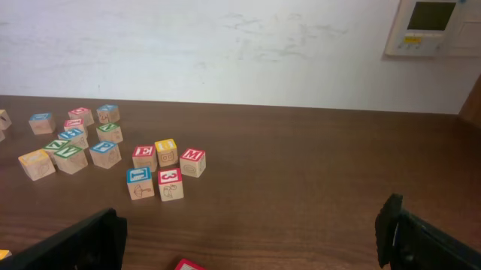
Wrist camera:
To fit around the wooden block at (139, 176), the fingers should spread 3 cm.
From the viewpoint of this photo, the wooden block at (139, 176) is 33 cm away.
